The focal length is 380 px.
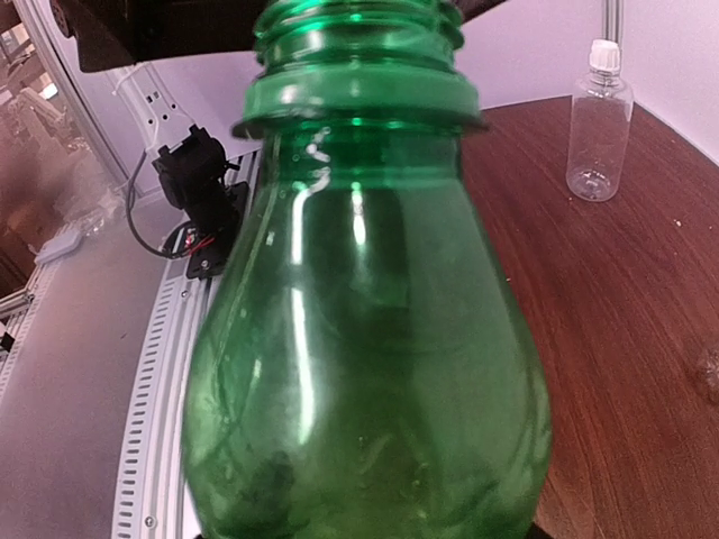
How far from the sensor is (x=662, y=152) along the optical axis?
0.428 m

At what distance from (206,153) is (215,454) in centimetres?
44.4

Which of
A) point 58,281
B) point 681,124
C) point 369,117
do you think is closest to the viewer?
point 369,117

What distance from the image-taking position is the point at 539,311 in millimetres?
321

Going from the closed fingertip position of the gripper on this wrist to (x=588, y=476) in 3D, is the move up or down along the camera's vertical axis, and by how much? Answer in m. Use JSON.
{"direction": "down", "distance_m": 0.097}

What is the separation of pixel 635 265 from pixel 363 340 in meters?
0.390

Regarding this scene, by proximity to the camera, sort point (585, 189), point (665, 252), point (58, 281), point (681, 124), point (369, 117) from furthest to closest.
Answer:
point (58, 281), point (681, 124), point (585, 189), point (665, 252), point (369, 117)

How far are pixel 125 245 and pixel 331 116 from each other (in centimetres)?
66.8

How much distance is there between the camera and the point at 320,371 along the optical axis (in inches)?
1.85

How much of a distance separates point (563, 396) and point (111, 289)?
23.64 inches

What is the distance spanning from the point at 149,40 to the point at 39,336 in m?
0.628

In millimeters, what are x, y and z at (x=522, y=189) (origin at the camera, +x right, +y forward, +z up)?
(195, 438, 97)

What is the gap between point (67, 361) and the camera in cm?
41.5

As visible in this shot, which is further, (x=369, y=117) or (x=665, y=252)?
(x=665, y=252)

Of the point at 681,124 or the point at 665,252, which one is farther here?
the point at 681,124

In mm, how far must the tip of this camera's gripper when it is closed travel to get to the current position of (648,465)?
255

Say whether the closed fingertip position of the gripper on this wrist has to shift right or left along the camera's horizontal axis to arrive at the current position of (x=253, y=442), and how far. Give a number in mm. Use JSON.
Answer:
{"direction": "left", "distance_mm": 17}

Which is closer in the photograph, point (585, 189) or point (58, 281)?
point (585, 189)

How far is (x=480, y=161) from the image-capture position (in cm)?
49.8

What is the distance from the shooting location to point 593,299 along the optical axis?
313mm

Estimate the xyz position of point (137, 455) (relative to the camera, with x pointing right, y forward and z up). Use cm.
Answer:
(-22.7, 30.2, -18.8)

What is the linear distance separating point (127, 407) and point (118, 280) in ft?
0.799

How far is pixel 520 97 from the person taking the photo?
0.635 meters

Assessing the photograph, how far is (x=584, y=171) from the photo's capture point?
0.375 m

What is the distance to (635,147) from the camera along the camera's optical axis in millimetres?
449

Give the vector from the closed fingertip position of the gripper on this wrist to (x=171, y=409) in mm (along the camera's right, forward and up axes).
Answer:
(-198, 242, -89)

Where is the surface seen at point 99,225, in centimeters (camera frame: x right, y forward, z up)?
(-54.7, 65.2, 8.7)
